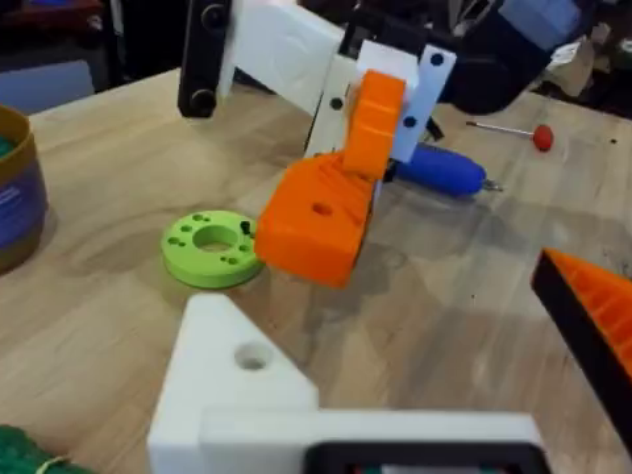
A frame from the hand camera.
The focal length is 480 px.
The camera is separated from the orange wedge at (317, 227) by seven inches.
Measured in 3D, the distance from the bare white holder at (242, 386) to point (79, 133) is twenty-two inches.
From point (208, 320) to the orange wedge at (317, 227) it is two inches.
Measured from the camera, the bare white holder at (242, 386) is five inches away.
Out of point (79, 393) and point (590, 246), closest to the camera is point (79, 393).
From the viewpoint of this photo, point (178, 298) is fifteen inches away.
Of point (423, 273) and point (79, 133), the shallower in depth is point (423, 273).
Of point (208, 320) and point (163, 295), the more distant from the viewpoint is point (163, 295).
